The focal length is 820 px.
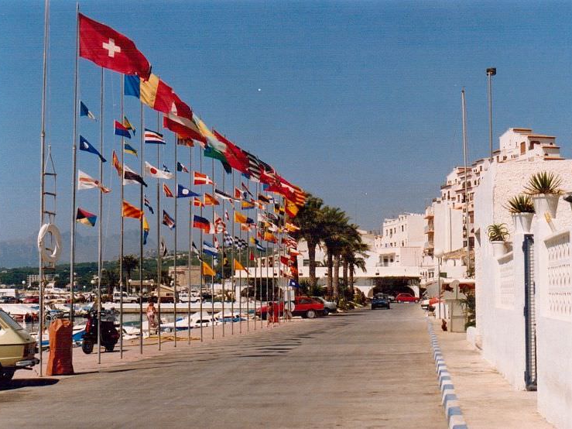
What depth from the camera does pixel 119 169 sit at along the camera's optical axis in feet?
81.2

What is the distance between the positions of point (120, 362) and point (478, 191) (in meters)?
11.5

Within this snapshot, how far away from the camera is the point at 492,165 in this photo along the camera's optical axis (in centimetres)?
2069

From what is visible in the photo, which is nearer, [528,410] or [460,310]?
[528,410]

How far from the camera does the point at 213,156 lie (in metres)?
31.5

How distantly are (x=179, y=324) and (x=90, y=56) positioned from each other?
3648 centimetres

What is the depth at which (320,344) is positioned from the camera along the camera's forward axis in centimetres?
3067

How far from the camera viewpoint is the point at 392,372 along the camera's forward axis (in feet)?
63.5

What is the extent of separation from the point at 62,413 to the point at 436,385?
7393 millimetres

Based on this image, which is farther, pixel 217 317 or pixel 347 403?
pixel 217 317

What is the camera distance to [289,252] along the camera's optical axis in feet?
195

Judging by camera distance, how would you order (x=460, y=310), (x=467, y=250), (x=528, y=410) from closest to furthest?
(x=528, y=410), (x=460, y=310), (x=467, y=250)

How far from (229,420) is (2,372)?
7.34 m

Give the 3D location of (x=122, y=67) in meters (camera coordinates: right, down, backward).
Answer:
(-4.33, -3.89, -21.85)

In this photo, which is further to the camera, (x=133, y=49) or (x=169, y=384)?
(x=133, y=49)

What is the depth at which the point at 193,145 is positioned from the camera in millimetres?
32002

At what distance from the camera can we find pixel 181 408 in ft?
43.6

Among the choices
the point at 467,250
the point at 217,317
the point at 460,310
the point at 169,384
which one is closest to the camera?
the point at 169,384

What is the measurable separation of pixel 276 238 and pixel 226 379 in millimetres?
35118

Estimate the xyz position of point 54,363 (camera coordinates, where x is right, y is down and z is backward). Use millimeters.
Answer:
(-5606, 3609, -19956)

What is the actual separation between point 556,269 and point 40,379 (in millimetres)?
12982

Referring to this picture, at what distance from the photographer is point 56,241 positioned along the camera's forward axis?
67.0ft

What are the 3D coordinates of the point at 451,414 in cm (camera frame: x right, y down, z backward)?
(233, 282, -1160)
